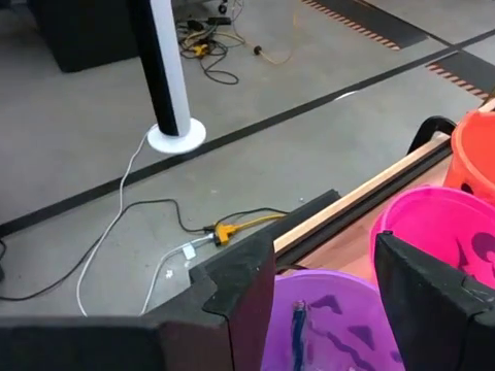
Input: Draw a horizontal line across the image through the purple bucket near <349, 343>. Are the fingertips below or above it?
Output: The fingertips appear above the purple bucket near <349, 343> in the image.
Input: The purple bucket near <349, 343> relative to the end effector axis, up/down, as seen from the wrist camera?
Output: You need 18.1 centimetres down.
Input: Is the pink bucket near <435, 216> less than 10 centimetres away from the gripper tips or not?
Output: Nope.
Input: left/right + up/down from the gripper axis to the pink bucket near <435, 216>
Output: It's 14.5 centimetres right and 10.1 centimetres down in the gripper's frame.
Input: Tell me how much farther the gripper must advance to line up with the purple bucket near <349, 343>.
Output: Around 14.1 centimetres to go.
